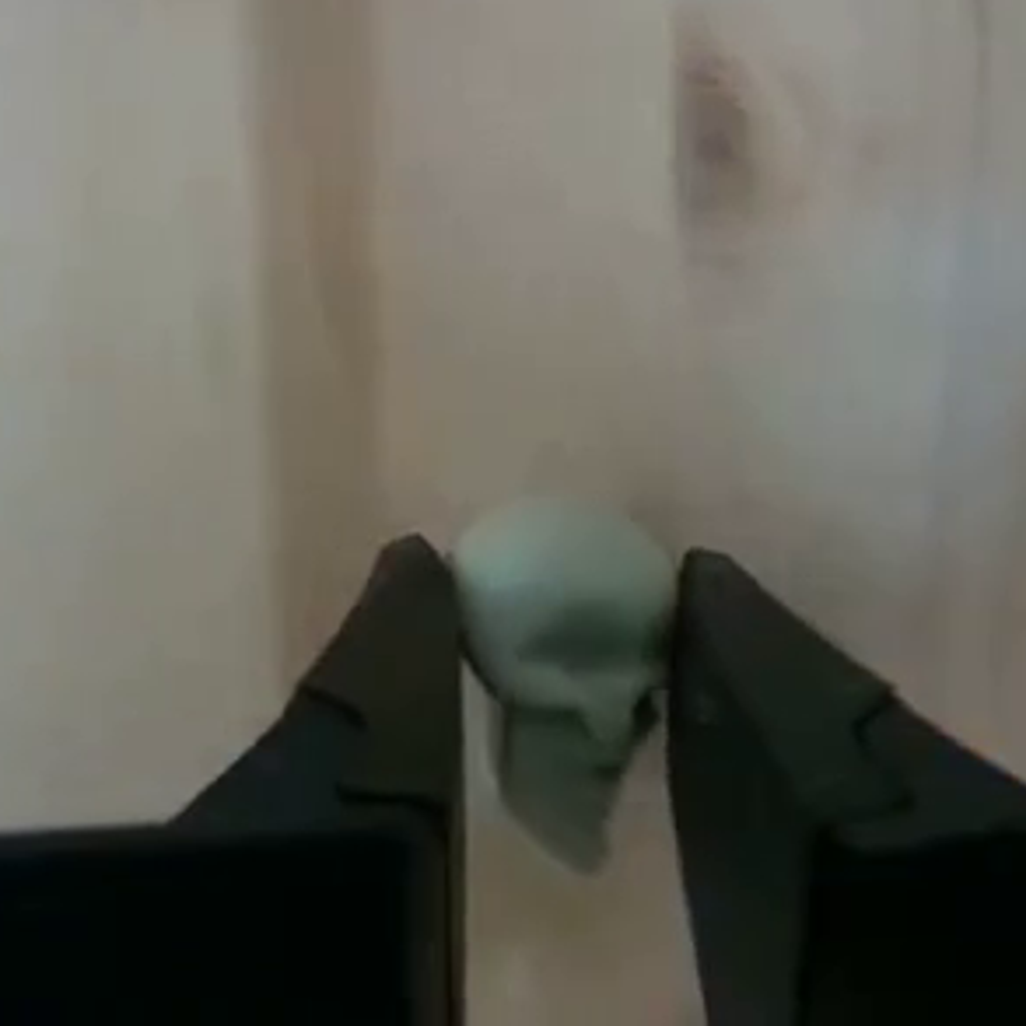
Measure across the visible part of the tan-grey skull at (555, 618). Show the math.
Real span ≈ 3.0 cm
Edge pixels: (525, 827), (573, 501)
Apparent span = √((573 - 525)² + (827 - 501)²) = 330 px
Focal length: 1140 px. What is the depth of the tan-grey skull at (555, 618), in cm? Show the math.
Distance from the camera = focal length × real span / apparent span = 1140 × 3.0 / 330 = 10.4 cm
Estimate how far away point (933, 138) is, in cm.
11.4
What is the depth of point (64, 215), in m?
0.13
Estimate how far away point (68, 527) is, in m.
0.12
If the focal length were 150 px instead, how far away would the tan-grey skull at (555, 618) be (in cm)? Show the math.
Distance from the camera = focal length × real span / apparent span = 150 × 3.0 / 330 = 1.4 cm
